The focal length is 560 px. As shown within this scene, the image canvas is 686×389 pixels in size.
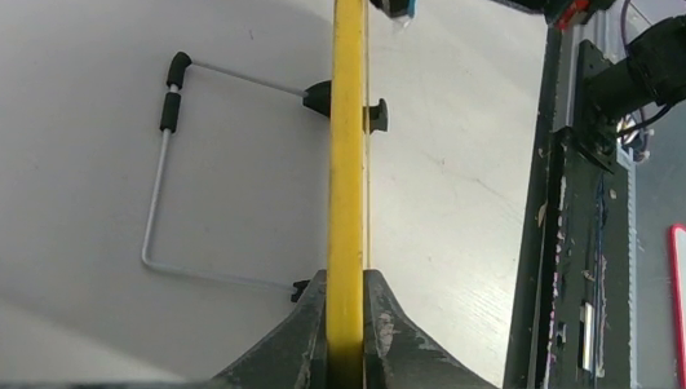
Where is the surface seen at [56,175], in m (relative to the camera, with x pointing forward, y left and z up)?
(0.317, 0.162, 0.011)

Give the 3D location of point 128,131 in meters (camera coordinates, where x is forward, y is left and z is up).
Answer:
(0.350, 0.133, 0.039)

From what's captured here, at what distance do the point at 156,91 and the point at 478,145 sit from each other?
12.13 inches

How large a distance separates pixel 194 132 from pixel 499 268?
28.8 cm

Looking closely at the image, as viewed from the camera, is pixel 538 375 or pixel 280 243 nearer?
pixel 280 243

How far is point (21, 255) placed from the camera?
29.2 cm

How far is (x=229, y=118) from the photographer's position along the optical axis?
39.5cm

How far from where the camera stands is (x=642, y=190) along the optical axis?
0.690 metres

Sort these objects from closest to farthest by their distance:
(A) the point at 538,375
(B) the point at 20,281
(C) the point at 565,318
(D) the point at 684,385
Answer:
(B) the point at 20,281
(A) the point at 538,375
(C) the point at 565,318
(D) the point at 684,385

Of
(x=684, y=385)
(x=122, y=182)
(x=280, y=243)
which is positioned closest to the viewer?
(x=122, y=182)

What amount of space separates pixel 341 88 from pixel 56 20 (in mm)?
310

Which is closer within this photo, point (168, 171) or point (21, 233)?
point (21, 233)

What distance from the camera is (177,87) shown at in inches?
14.89

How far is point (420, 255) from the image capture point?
1.464ft

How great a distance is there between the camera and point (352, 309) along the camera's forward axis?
108 millimetres

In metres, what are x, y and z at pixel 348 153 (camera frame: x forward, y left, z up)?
(0.111, -0.001, 0.008)

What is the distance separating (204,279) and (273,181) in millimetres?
89

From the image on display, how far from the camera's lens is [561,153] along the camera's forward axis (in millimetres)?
614

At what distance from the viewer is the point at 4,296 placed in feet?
0.922

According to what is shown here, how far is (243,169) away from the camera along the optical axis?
1.264 ft

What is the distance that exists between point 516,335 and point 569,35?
453 millimetres

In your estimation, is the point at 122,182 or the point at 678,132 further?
the point at 678,132

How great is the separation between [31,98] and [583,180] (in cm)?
53.8
